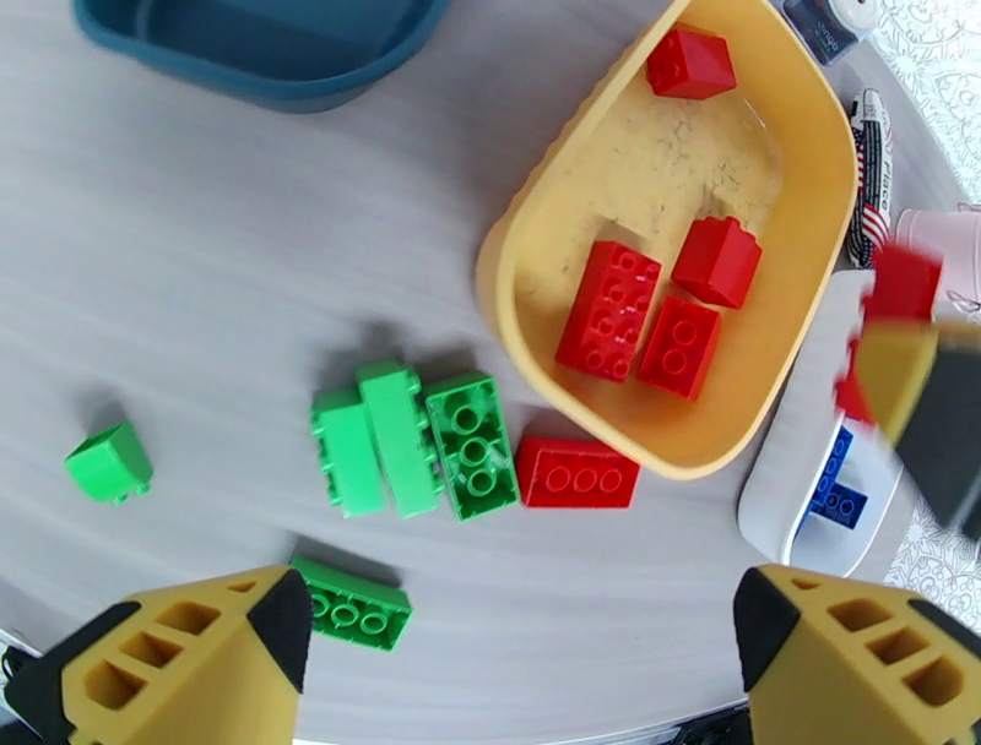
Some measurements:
To approach the small red lego @ x=601, y=337 from the side away from the small green brick @ x=110, y=469, do I come in from the left or right, in the camera view?
A. left B. right
Answer: B.
Suppose a person claims the small red lego @ x=601, y=337 is farther from the lens than the small green brick @ x=110, y=469. Is that person wrong or right?
A. wrong B. right
Answer: B.
If someone wants the gripper to back off from the small green brick @ x=110, y=469, which way, right or left, should they move it in the camera's view?
A. right B. left
Answer: A.
Where should a highlight box go to cover the yellow container @ x=641, y=164, right or left?
A. right B. left
Answer: A.
Sorting objects by depth in ascending order, with depth measured from the camera, which comes first, the small green brick @ x=110, y=469 or the small red lego @ x=601, y=337?
A. the small red lego B. the small green brick
Answer: B.
If the photo is revealed on screen with an upward wipe, which of the small red lego @ x=601, y=337 or the small green brick @ x=110, y=469 shows up first?
A. the small red lego B. the small green brick
Answer: B.
